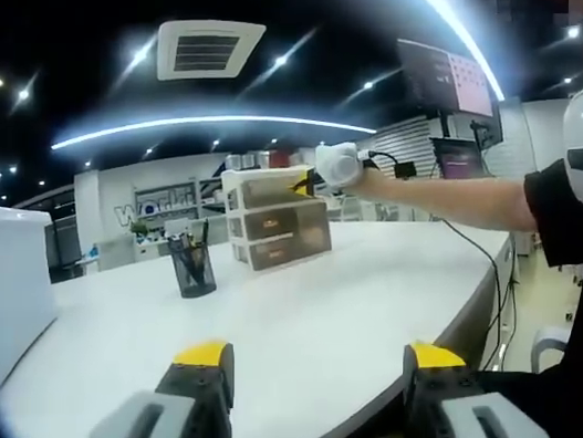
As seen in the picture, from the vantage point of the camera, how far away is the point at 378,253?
52.1 cm

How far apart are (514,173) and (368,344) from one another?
5.135 metres

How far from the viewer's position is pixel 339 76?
10.344 feet

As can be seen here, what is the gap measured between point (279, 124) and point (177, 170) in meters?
2.593

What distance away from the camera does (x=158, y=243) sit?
2474 mm

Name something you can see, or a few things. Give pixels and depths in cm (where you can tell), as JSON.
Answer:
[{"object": "white desk", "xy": [326, 320], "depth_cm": 26.1}, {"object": "black mesh pen cup", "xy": [193, 269]}]

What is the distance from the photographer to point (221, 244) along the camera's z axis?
3.730 ft

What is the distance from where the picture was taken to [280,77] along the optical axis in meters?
3.044

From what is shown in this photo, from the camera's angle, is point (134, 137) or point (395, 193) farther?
point (134, 137)

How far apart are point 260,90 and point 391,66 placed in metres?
2.069

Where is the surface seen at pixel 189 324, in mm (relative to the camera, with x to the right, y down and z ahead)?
(-154, 150, 294)

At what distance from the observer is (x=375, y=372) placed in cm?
15.3

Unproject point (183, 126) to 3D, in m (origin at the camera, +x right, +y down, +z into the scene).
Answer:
(-2.160, -1.817, 3.984)

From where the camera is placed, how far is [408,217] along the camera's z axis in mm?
4715

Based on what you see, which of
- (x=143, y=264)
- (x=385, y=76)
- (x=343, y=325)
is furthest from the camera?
(x=385, y=76)

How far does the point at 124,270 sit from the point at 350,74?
373.5 cm

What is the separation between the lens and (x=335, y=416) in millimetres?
115
